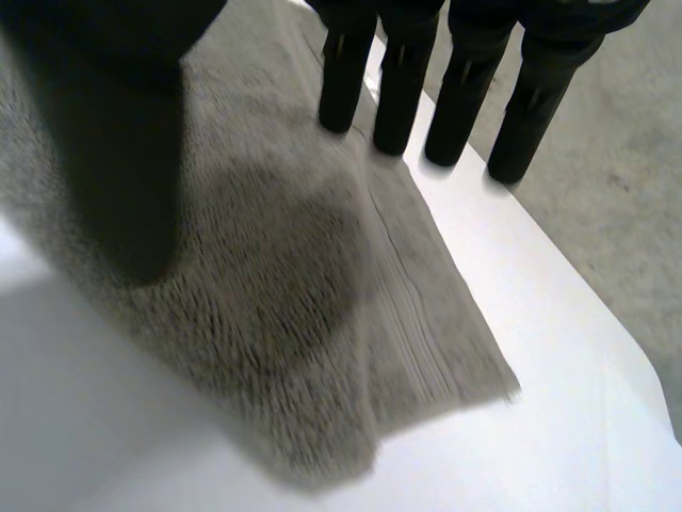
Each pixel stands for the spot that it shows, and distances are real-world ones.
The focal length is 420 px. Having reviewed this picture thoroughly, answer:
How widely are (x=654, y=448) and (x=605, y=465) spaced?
12.5 cm

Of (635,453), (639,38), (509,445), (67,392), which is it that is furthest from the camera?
(639,38)

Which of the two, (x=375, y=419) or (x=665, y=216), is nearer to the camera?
(x=375, y=419)

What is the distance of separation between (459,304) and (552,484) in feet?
0.377

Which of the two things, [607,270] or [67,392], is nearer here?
[67,392]

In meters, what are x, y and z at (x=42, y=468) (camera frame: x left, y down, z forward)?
(0.075, 0.055, 0.106)

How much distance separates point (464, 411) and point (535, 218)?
0.444 meters

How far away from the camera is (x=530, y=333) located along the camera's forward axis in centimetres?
33.3

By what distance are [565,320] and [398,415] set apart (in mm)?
294

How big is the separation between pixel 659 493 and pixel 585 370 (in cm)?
9.7

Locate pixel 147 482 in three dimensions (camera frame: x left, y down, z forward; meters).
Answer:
(0.053, 0.064, 0.116)

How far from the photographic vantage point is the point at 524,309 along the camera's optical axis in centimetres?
35.6

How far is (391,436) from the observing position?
0.181 meters

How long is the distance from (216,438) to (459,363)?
154 millimetres

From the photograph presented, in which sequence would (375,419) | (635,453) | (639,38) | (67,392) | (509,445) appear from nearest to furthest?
(67,392), (375,419), (509,445), (635,453), (639,38)

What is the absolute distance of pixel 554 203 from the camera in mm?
574

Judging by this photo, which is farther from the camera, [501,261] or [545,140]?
[545,140]

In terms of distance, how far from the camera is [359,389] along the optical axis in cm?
18.2

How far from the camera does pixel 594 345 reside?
0.427 meters

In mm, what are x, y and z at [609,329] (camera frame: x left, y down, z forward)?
(-332, 93, 508)

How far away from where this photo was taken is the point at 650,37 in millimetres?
474

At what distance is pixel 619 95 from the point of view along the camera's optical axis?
19.80 inches

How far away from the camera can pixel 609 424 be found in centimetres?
33.5
